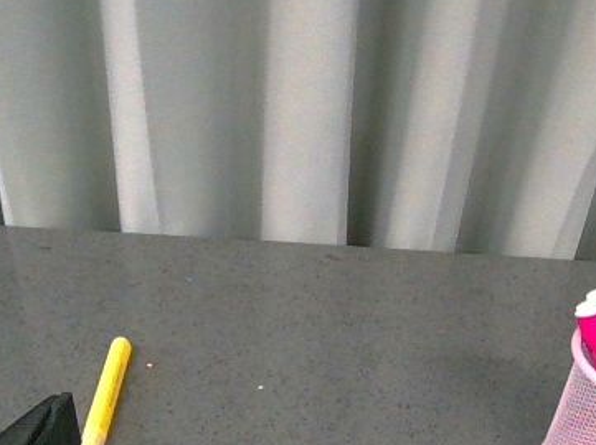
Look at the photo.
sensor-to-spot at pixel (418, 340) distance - 21.2 inches
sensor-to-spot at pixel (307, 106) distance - 23.7 inches
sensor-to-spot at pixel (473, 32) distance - 22.3 inches
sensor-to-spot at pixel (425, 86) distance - 23.6 inches
